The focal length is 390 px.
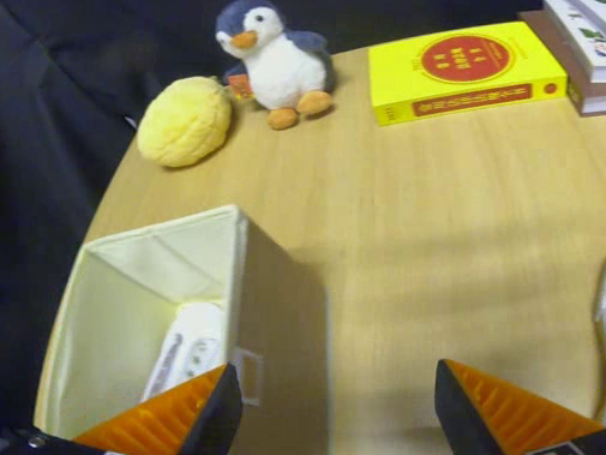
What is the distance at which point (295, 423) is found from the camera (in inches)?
10.31

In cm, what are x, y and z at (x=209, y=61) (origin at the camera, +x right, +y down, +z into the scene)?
(-23.7, -46.2, 87.1)

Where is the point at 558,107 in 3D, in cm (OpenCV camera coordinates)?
(32.5, -17.4, 40.5)

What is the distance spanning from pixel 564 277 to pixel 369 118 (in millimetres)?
359

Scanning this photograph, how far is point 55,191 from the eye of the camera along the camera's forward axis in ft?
3.126

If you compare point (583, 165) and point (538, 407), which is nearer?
point (538, 407)

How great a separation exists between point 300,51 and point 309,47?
16 mm

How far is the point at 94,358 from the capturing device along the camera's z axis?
31.2 centimetres

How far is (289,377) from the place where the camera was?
27.3cm

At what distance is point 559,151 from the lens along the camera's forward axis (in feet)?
1.232

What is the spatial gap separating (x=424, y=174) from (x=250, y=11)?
1.175 feet

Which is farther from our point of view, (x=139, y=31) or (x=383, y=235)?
(x=139, y=31)

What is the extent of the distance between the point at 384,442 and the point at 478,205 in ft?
0.937

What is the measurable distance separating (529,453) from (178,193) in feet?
2.077

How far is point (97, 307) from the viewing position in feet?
1.093

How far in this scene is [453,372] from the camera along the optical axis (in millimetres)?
129

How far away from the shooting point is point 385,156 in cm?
48.2

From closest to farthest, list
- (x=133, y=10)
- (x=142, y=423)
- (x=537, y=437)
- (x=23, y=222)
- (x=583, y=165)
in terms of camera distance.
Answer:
(x=537, y=437) < (x=142, y=423) < (x=583, y=165) < (x=133, y=10) < (x=23, y=222)

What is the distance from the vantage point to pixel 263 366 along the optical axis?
0.241 meters

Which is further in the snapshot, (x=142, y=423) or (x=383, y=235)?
(x=383, y=235)

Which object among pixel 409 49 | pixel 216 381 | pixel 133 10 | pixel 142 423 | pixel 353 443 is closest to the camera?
pixel 142 423

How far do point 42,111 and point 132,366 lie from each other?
2.929ft

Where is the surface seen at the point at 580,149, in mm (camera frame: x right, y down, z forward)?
(317, -101, 363)
